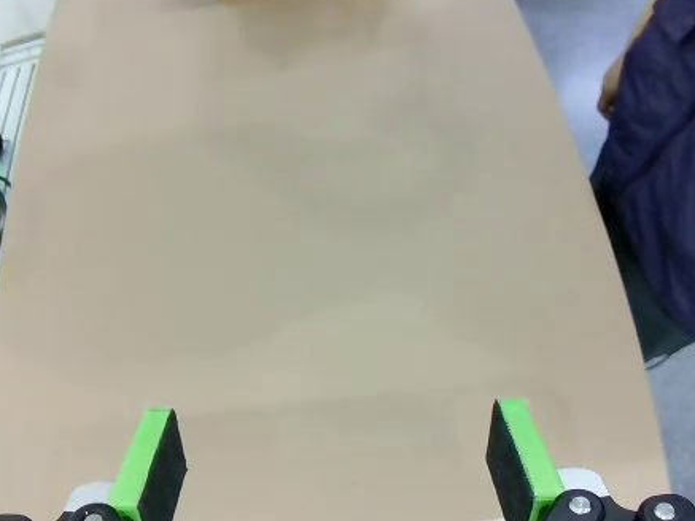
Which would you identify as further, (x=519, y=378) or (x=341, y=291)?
(x=341, y=291)

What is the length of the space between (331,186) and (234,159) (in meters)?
0.102

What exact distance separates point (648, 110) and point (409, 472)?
0.448 m

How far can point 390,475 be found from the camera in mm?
429

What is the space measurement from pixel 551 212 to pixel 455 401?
19.9cm

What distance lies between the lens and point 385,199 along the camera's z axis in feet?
1.735

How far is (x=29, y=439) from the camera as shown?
0.448 metres

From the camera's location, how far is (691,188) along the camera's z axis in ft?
1.668

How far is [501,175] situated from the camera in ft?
1.753

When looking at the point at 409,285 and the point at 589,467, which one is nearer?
the point at 589,467

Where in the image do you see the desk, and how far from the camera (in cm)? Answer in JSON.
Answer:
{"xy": [296, 245], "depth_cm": 51.4}

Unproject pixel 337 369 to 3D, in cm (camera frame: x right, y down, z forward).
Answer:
(-0.7, 8.9, 46.7)

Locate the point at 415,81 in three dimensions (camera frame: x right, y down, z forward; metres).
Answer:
(0.073, -0.187, 0.586)

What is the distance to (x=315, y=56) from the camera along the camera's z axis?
60.8 centimetres

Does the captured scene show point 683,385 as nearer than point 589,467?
No

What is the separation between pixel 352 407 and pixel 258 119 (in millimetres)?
304

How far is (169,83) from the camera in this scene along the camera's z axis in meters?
0.605

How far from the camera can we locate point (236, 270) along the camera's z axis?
0.507 m
